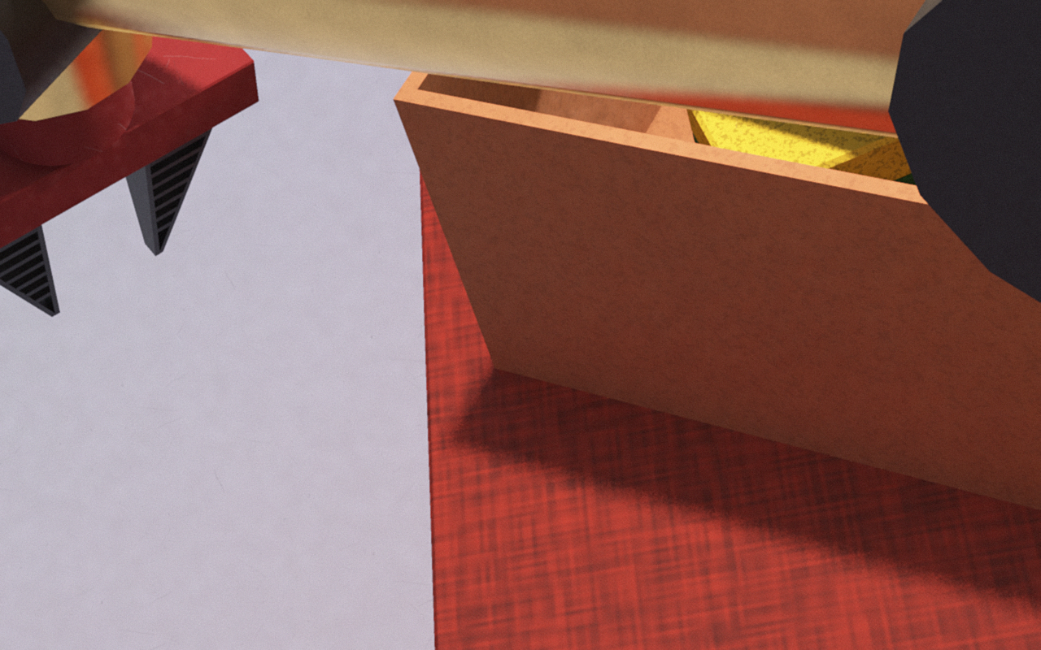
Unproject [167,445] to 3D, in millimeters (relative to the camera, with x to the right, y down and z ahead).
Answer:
(-359, 123, 2061)

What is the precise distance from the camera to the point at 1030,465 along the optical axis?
783mm

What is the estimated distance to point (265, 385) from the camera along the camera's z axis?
2083 millimetres

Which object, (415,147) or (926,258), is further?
(415,147)

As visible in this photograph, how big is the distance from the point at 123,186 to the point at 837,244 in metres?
1.704

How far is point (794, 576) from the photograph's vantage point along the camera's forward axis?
0.809 meters

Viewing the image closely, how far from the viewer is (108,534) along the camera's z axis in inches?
78.89

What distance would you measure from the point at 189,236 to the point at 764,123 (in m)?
1.506

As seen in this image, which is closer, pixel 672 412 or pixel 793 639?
pixel 793 639

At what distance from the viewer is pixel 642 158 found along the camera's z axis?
74.5 cm

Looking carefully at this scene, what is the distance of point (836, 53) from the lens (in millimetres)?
440

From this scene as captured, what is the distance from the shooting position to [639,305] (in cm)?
82.2

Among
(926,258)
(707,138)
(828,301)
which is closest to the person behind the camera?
(926,258)

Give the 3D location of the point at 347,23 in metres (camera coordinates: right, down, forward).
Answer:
(-0.046, -0.080, 0.539)

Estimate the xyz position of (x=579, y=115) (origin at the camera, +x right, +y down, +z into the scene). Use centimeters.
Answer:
(2.7, -9.5, 91.8)

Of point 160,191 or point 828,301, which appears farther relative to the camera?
point 160,191

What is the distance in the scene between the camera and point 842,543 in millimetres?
814

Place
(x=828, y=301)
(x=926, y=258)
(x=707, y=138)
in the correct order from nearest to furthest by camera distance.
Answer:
(x=926, y=258), (x=828, y=301), (x=707, y=138)

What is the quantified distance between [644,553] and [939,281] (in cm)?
18.4

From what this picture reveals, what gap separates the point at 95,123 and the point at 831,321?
0.935 ft

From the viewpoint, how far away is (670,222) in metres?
0.768

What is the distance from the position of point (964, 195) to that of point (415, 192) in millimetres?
1810

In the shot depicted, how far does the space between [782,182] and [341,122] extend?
1.636 metres
